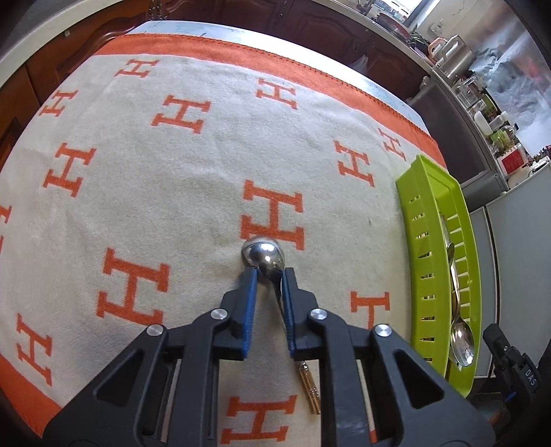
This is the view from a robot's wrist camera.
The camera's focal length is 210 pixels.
What's the camera's distance to the point at <366, 226>?
6.9 inches
How much distance separates the camera from the point at <141, 87>?
6.2 inches
By how much does the camera's distance to the point at <374, 115> exceed its distance to the point at <193, 337>?
8.1 inches
camera to the point at <371, 277> distance pls
6.2 inches
What's the camera depth reading for the point at <279, 58>?
9.8 inches
What is the distance between the camera and the point at <365, 176>?
7.9 inches
Length of the straight line joining the point at <193, 337> and the point at <141, 87>?
8.7 inches
